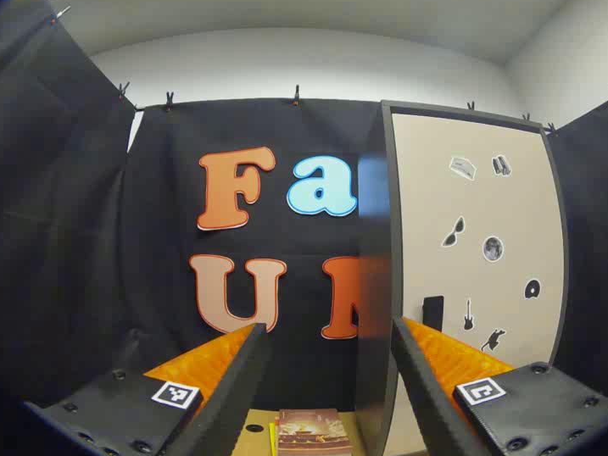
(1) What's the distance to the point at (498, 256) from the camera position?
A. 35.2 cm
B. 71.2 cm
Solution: A.
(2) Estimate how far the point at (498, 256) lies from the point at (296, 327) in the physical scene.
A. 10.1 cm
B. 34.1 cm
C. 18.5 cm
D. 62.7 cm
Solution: D.
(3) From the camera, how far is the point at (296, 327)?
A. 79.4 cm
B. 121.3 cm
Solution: A.
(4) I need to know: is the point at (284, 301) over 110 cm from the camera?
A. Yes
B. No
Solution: B.
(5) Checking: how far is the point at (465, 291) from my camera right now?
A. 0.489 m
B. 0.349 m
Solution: B.
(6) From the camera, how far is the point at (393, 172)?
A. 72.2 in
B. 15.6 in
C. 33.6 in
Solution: B.
